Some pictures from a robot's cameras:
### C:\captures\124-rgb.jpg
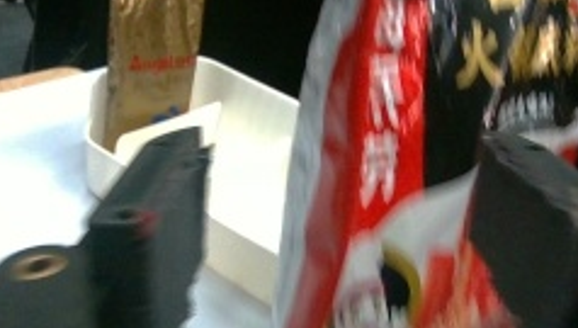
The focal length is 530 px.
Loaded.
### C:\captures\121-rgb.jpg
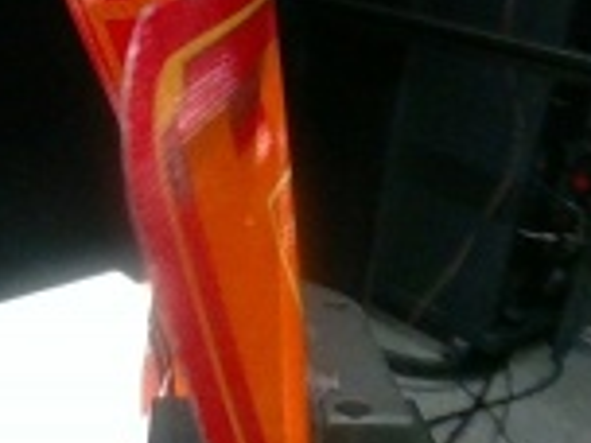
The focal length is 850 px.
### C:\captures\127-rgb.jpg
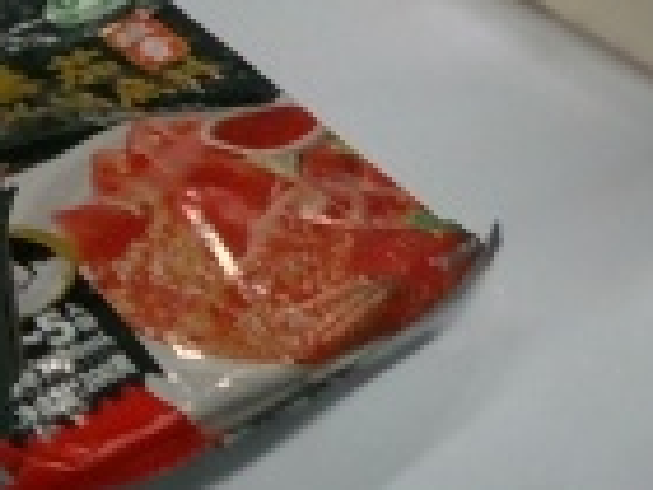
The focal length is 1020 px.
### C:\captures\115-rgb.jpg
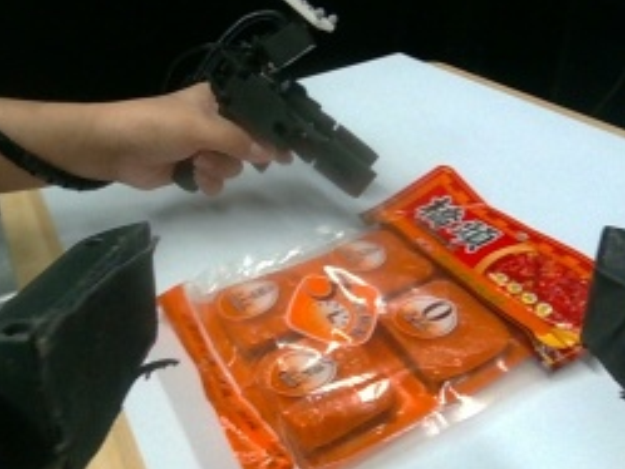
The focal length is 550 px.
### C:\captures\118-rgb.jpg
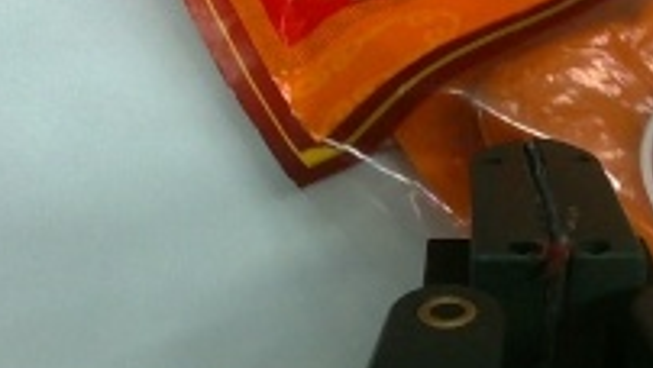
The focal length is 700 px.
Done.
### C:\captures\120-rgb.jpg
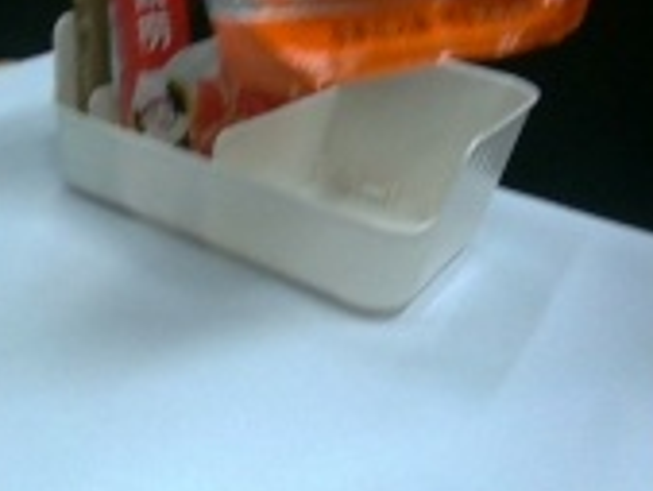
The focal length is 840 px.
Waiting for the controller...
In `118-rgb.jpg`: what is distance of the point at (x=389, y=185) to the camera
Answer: ~10.4 cm
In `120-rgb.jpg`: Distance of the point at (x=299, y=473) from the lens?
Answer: ~30.6 cm
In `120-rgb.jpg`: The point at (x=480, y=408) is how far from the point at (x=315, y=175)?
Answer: ~19.7 cm
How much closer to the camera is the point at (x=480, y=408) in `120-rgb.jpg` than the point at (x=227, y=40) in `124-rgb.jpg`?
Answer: 89.2 cm
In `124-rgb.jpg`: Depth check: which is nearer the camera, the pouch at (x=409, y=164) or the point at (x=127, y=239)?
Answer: the point at (x=127, y=239)
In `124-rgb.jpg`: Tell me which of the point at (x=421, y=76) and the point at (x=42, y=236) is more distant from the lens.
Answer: the point at (x=42, y=236)
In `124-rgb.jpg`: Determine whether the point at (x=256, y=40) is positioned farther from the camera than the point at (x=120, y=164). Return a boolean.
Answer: true
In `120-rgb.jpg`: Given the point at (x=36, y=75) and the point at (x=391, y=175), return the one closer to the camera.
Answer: the point at (x=391, y=175)
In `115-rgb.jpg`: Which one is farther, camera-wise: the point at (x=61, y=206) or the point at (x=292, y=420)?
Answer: the point at (x=61, y=206)
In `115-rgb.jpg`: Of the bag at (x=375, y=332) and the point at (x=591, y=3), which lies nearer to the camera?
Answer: the bag at (x=375, y=332)
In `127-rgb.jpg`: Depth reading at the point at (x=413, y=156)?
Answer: ~35.9 cm
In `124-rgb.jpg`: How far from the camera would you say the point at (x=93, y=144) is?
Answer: ~38.3 cm
